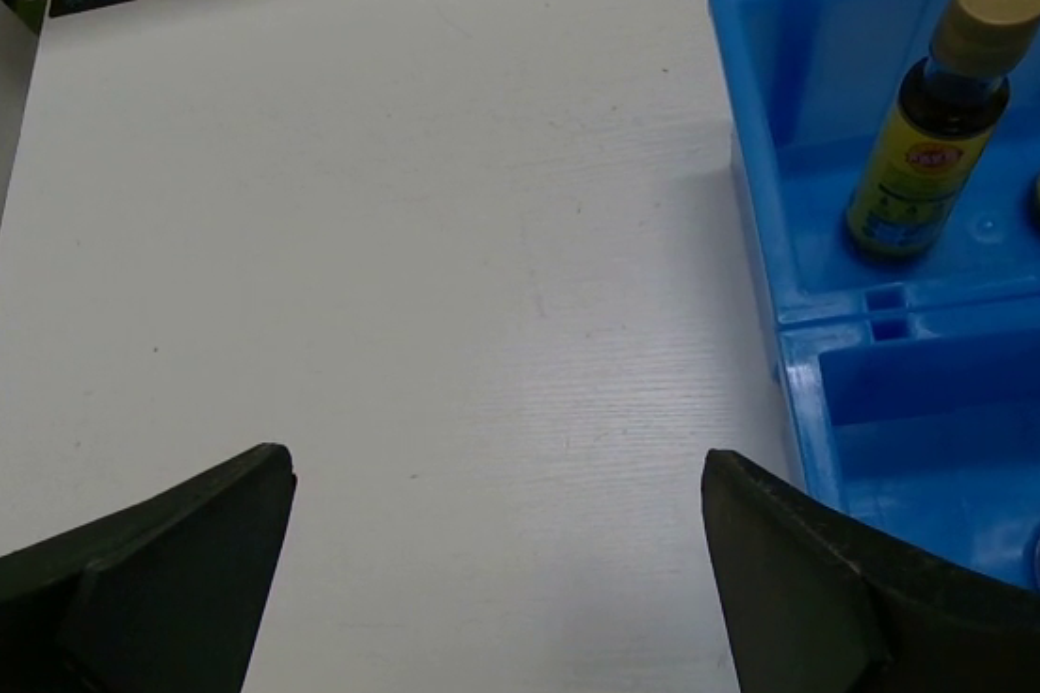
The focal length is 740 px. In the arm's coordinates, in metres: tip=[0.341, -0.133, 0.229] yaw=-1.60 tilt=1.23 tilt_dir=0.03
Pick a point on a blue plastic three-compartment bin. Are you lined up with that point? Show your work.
Blue plastic three-compartment bin: pixel (958, 383)
Where the gripper would land if lowered straight down: (589, 566)
Error right in the image ≈ 0.153 m
Error up in the image ≈ 0.062 m
Image right, in the arm's axes = (cos(yaw), sin(yaw)) = (cos(-1.60), sin(-1.60)) = (-0.029, -1.000)
Image up, in the arm's axes = (-sin(yaw), cos(yaw)) = (1.000, -0.029)
Move = error right * image right + error up * image up = 0.153 * (-0.029, -1.000) + 0.062 * (1.000, -0.029) = (0.058, -0.155) m
Target = tip + move = (0.341, -0.133) + (0.058, -0.155) = (0.399, -0.288) m
Distance to move = sqrt(0.058^2 + (-0.155)^2) = 0.165 m
Lined up (within 0.02 m)? 0.165 >= 0.02, so no
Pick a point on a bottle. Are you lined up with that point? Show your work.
Bottle: pixel (954, 93)
Where the gripper would land if lowered straight down: (589, 566)
Error right in the image ≈ 0.144 m
Error up in the image ≈ 0.146 m
Image right, in the arm's axes = (cos(yaw), sin(yaw)) = (cos(-1.60), sin(-1.60)) = (-0.029, -1.000)
Image up, in the arm's axes = (-sin(yaw), cos(yaw)) = (1.000, -0.029)
Move = error right * image right + error up * image up = 0.144 * (-0.029, -1.000) + 0.146 * (1.000, -0.029) = (0.142, -0.148) m
Target = tip + move = (0.341, -0.133) + (0.142, -0.148) = (0.483, -0.281) m
Distance to move = sqrt(0.142^2 + (-0.148)^2) = 0.205 m
Lined up (within 0.02 m)? 0.205 >= 0.02, so no
